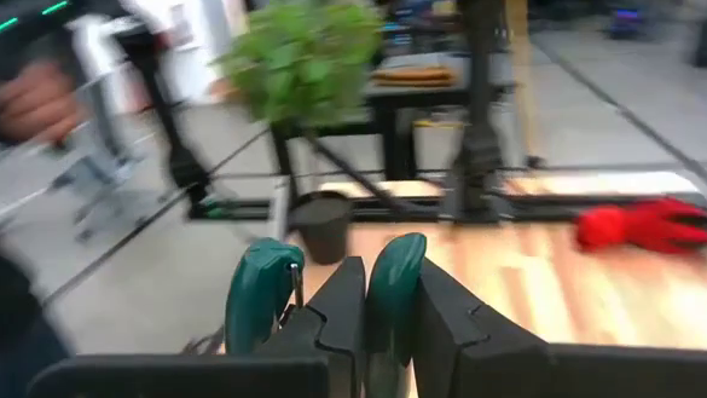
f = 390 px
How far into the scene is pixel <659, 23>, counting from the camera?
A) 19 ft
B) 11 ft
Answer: A) 19 ft
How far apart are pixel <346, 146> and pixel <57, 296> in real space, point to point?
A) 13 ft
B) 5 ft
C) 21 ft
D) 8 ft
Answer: D) 8 ft
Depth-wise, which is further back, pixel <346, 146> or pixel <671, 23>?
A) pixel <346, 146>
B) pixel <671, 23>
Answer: B) pixel <671, 23>
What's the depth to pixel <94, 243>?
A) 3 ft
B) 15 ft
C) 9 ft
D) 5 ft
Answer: C) 9 ft
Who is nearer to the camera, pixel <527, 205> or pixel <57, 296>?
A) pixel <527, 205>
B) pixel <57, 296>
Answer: A) pixel <527, 205>
